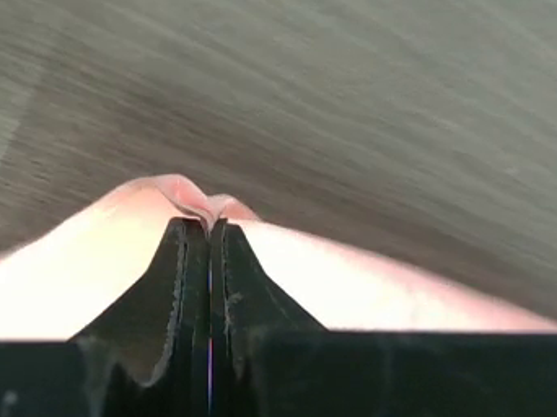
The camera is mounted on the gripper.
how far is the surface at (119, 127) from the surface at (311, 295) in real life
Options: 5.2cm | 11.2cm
11.2cm
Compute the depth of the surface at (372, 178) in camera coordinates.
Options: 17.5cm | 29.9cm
29.9cm
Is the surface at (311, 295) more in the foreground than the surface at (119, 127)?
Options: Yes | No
No
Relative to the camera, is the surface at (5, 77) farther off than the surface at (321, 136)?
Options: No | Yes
No
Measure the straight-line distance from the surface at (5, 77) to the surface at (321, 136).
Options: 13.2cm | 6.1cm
13.2cm
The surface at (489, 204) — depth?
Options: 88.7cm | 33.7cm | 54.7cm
33.7cm
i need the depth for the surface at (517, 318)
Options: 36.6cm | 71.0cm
36.6cm
